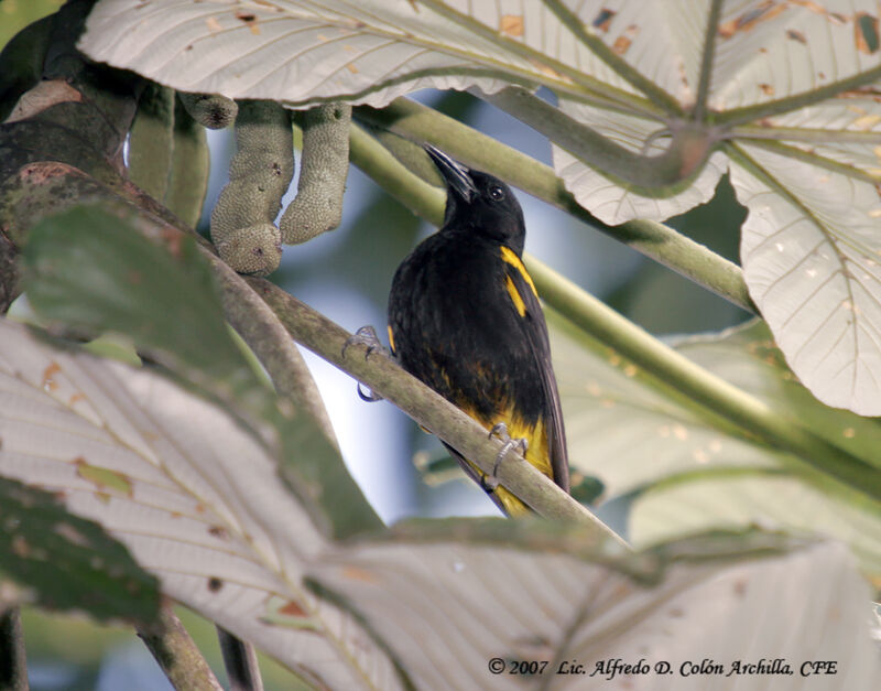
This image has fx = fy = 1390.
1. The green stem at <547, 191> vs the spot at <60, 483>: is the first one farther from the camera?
Yes.
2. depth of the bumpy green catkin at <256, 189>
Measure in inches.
It's 21.8 in away.
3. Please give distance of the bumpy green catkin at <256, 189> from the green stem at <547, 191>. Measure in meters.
It comes to 0.119 m.
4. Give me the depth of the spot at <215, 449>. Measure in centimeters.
The depth is 38.9 cm.
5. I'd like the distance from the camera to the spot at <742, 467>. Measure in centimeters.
Around 77.0 cm.
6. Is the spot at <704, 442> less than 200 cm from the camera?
Yes.
